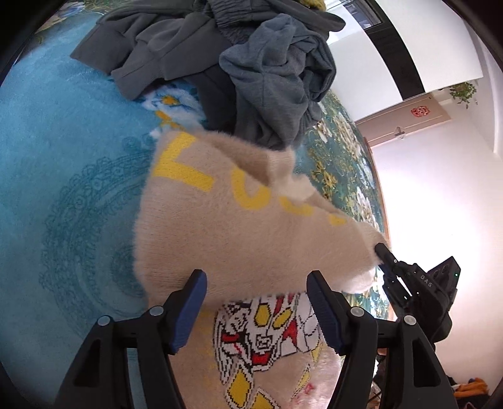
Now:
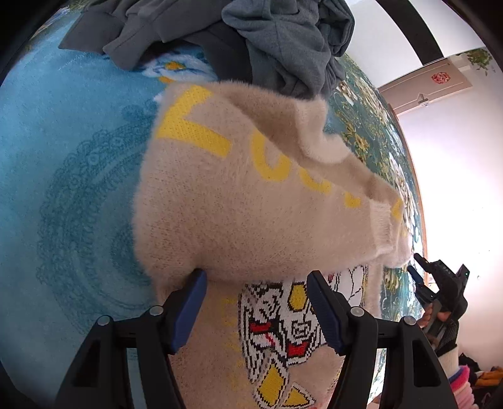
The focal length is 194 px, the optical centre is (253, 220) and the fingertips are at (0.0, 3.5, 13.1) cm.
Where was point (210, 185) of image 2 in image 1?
[197, 214]
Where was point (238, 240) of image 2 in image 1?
[220, 259]
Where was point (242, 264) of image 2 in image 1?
[224, 279]
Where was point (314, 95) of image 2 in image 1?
[286, 147]
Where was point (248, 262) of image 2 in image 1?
[229, 277]
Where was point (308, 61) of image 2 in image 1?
[285, 116]
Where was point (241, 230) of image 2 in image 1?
[222, 251]
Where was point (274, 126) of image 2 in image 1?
[249, 170]
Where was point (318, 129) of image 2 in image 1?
[286, 174]
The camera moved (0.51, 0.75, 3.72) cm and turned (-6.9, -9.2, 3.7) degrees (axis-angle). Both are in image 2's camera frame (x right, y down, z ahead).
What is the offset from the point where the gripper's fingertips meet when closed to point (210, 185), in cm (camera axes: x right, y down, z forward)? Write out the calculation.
In image 1: (197, 214)
Lens distortion: small
Without the rotation = (197, 214) rotated by (6.9, 9.2, -3.7) degrees = (228, 194)
Parallax in x = 228 - 210 = 18 px
Pixels from centre = 228 - 253 = -25 px
Depth = (focal length * move right - pixels from centre * move ahead) / parallax = (194 * 0.51 - (-25) * 3.72) / 18 = (98.94 - (-93)) / 18 = 191.94 / 18 = 10.7 cm
Right of the camera = (x - centre x) * depth / focal length = (210 - 253) * 10.7 / 194 = -2.4 cm
Down from the camera = (y - centre y) * depth / focal length = (185 - 220) * 10.7 / 194 = -1.9 cm
Offset = (right, down, depth) - fingertips = (-2.4, -1.9, 10.7) - (0.0, 3.5, 13.1) = (-2.4, -5.4, -2.4) cm
Would closing now pinch that exact spot? no
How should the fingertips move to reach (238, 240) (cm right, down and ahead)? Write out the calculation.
In image 1: (220, 259)
Lens distortion: too large to triangulate
Estimated depth: about 11.6 cm
Right of the camera = (x - centre x) * depth / focal length = (238 - 253) * 11.6 / 194 = -0.9 cm
Down from the camera = (y - centre y) * depth / focal length = (240 - 220) * 11.6 / 194 = 1.2 cm
Offset = (right, down, depth) - fingertips = (-0.9, 1.2, 11.6) - (0.0, 3.5, 13.1) = (-0.9, -2.3, -1.5) cm
Would closing now pinch that exact spot? no
